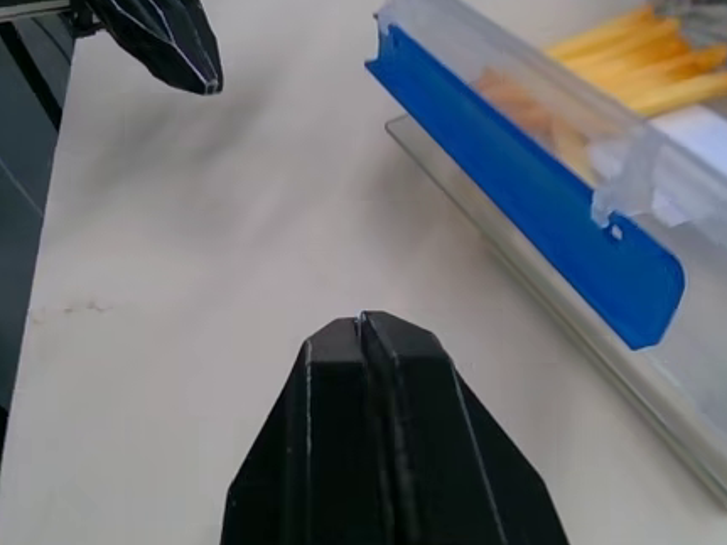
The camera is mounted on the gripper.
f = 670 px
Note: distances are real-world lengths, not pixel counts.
Query: From the point at 189,218, how far is the point at 32,16? Round it. Say it as you would aloud.
Result: Eleven centimetres.
Query: From the point at 387,48, how far is the point at 692,75? Round it. Say it as you would aloud.
Result: Thirteen centimetres.
Query: From the point at 177,220, how far is the point at 439,294? Round it. Say it as you would aloud.
Result: Fourteen centimetres.
Query: What's the z-distance of the point at 692,75 from the camera? Round it. Say it as you would aloud.
Result: Twenty-seven centimetres.
